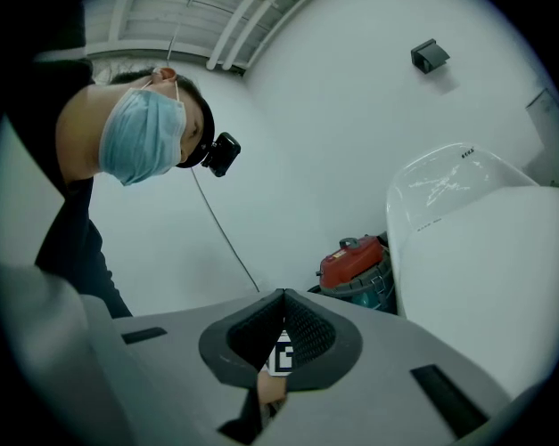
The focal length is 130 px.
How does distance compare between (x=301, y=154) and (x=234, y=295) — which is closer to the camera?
(x=234, y=295)

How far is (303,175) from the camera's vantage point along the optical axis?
3.054 ft

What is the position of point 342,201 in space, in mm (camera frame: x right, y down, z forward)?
(386, -131, 768)

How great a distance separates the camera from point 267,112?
3.466ft

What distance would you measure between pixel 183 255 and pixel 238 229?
0.240 m

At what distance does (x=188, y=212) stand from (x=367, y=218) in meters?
0.877

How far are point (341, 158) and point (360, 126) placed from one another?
21.1 cm

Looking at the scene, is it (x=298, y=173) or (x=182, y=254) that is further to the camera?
(x=298, y=173)

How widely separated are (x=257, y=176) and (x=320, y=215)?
1.601ft

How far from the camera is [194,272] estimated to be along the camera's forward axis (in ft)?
1.364

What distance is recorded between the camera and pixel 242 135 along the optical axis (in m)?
0.772

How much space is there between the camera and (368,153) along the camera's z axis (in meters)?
0.593

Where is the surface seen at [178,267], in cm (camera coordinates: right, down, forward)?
(-34.6, 15.4, 39.1)

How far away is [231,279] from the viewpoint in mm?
479

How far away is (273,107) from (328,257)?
1.313m

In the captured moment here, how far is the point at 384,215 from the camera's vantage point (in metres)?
0.601

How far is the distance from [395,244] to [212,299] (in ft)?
1.887

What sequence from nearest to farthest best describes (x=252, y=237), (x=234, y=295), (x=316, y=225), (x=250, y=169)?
(x=234, y=295) → (x=252, y=237) → (x=250, y=169) → (x=316, y=225)

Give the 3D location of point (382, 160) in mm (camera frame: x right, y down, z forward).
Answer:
(527, -322, 552)

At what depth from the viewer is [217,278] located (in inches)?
17.88

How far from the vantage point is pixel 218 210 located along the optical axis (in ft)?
1.785

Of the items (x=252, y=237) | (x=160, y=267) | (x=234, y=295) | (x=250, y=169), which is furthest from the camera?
(x=250, y=169)
